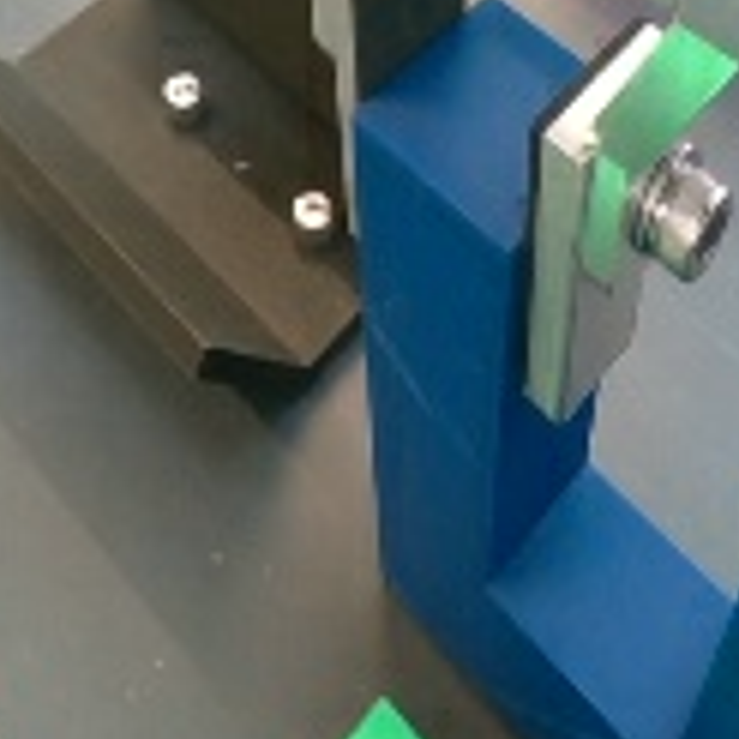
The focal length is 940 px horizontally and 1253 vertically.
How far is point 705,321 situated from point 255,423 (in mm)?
118

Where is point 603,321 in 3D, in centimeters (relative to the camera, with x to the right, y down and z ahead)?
(3.4, -0.5, 13.6)

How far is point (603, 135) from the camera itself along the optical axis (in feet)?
0.36

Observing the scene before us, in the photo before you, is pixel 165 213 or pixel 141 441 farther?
pixel 165 213

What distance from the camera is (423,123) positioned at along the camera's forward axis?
0.14 metres

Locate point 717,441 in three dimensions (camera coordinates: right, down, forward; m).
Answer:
(0.086, 0.013, 0.226)

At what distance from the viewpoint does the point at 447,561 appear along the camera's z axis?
0.612ft

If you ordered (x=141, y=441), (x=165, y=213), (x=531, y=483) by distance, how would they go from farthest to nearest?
(x=165, y=213) → (x=141, y=441) → (x=531, y=483)

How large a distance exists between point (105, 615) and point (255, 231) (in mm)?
85

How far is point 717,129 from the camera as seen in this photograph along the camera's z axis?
27.5 centimetres

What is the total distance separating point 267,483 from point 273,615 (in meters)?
0.03

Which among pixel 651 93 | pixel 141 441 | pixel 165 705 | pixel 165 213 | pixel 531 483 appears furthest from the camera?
pixel 165 213

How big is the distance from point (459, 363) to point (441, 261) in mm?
15

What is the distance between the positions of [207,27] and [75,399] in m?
0.10

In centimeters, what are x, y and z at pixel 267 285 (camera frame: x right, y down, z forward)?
(-2.5, -1.6, 24.3)

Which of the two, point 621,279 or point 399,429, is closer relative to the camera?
point 621,279

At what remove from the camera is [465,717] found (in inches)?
7.71

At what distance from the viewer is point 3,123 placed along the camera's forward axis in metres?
0.23

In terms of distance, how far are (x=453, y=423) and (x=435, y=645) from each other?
0.06 metres

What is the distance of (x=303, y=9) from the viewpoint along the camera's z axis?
0.823ft

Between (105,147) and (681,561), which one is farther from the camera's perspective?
(105,147)

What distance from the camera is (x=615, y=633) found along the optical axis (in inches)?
6.85

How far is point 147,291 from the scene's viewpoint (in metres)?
0.20
